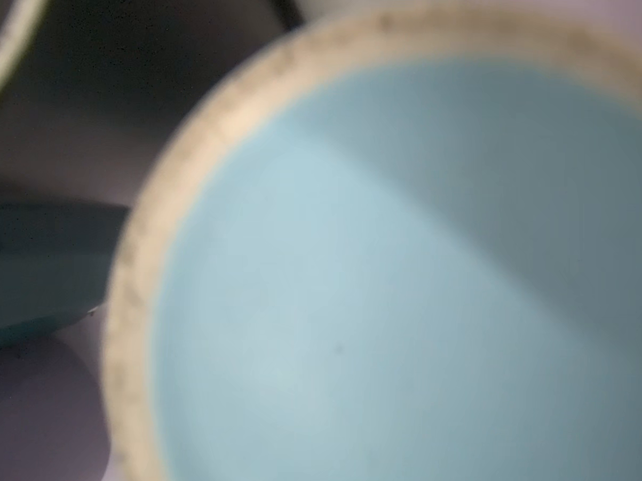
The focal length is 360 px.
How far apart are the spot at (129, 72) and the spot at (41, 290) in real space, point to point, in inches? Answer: 3.7 inches
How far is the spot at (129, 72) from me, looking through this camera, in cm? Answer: 5.6 centimetres
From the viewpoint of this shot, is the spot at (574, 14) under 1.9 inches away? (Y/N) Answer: N
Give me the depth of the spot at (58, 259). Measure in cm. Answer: 11.8 centimetres
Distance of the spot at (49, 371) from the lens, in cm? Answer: 14.5 centimetres
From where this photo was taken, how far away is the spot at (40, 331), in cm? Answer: 14.7 centimetres
